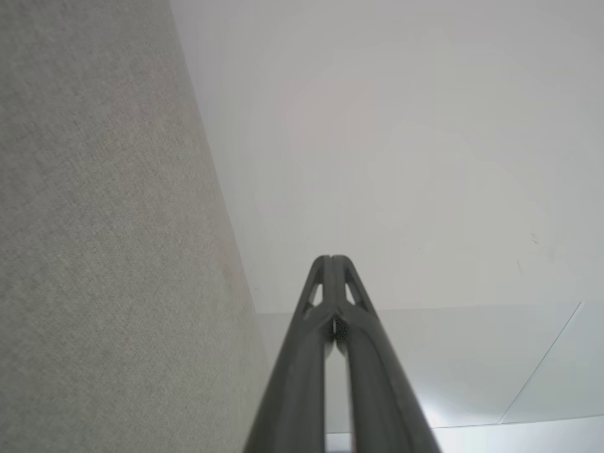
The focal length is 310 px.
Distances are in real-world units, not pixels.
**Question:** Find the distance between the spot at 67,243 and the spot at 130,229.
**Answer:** Around 0.053 meters.

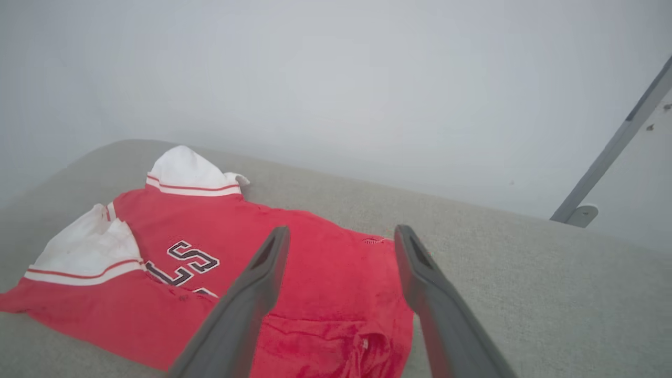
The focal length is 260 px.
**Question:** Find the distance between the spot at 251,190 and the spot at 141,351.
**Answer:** Around 0.239 meters.

